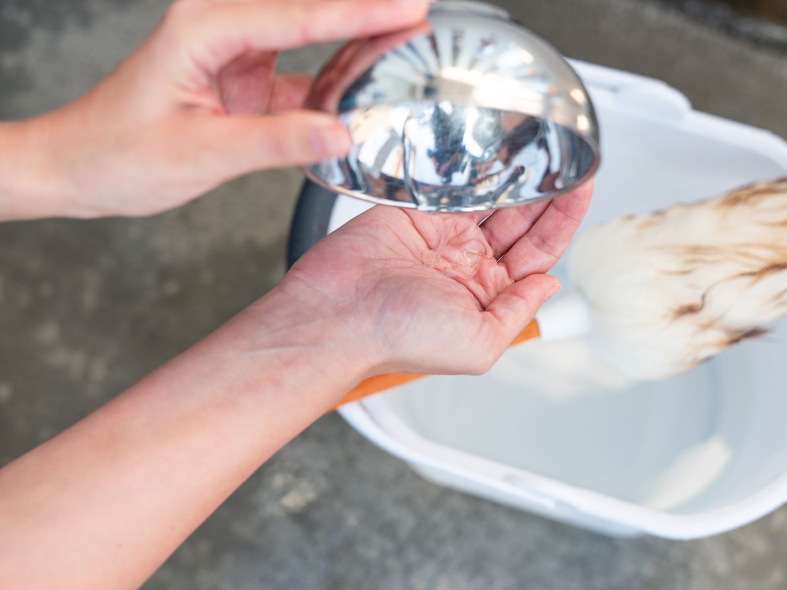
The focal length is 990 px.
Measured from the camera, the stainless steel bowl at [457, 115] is 38.1 cm away.
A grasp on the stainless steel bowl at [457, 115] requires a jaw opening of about 10.8 cm.
